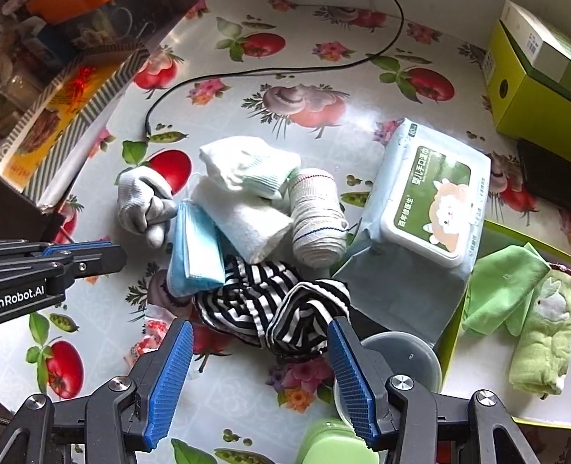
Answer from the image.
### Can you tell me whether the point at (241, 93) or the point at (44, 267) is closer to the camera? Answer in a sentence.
The nearer one is the point at (44, 267).

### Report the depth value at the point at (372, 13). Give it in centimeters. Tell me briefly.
Approximately 38.9 cm.

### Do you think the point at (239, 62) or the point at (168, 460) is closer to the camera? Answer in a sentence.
The nearer one is the point at (168, 460).

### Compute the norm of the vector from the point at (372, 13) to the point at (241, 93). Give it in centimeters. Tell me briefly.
Close to 28.3 cm.

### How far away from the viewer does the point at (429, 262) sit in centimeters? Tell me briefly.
Roughly 18.2 cm.

